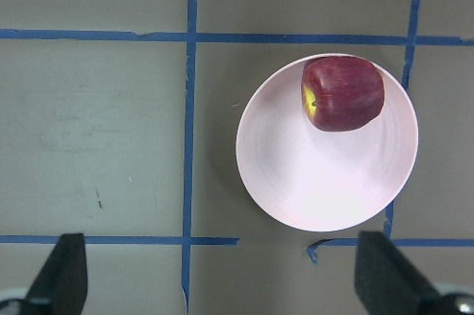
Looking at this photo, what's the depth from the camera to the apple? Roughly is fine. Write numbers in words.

forty-two centimetres

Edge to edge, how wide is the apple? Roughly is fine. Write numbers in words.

eight centimetres

